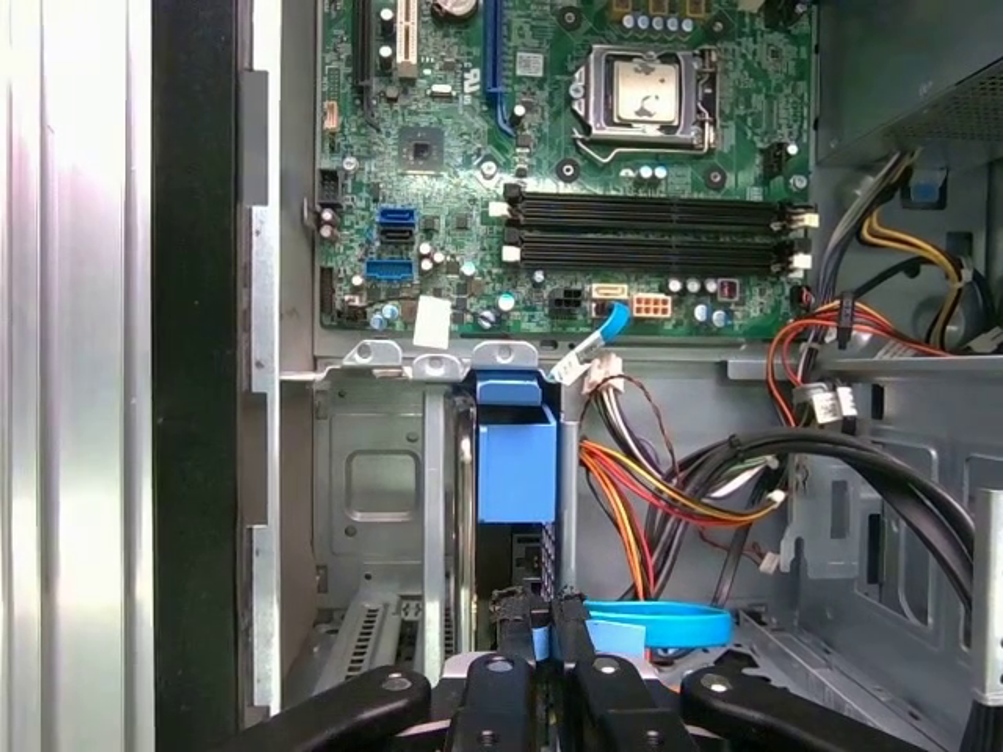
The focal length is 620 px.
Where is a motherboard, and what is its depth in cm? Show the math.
Position in the image: (538, 163)
Edge pixels: (318, 169), (809, 169)
Size in pixels = 809 - 318 = 491 px
Real size ≈ 24.9 cm
Distance from the camera = focal length × real size / size in pixels = 620 × 24.9 / 491 = 31.4 cm
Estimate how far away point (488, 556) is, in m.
0.171
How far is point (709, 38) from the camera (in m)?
0.313
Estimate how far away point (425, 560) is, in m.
0.167
